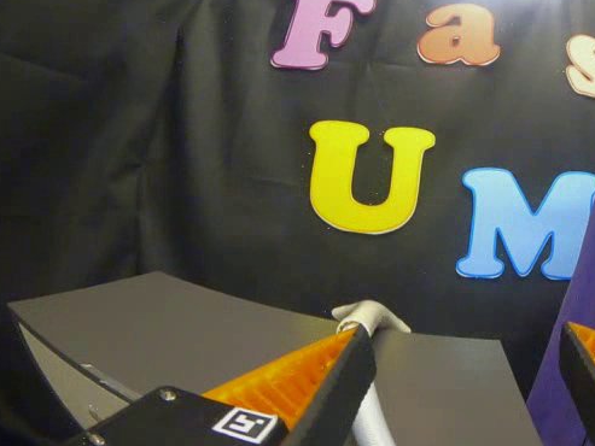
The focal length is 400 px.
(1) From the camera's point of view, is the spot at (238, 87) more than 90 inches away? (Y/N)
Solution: N
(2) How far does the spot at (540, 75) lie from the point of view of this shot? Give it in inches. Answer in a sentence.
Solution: From where the picture was taken, the spot at (540, 75) is about 30.7 inches away.
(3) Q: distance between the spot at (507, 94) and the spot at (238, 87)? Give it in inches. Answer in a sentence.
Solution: A string stretched from the spot at (507, 94) to the spot at (238, 87) would measure 27.7 inches.
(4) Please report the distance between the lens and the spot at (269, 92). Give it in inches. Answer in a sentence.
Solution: From the viewpoint of this photo, the spot at (269, 92) is 38.9 inches away.
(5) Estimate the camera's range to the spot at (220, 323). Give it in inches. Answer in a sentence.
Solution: Measured from the camera, the spot at (220, 323) is 17.6 inches away.
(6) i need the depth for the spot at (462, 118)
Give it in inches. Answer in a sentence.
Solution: In this image, the depth of the spot at (462, 118) is roughly 34.3 inches.
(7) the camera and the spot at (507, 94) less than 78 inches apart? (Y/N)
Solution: Y
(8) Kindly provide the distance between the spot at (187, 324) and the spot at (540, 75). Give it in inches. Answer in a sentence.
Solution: The direct distance between the spot at (187, 324) and the spot at (540, 75) works out to 38.3 inches.
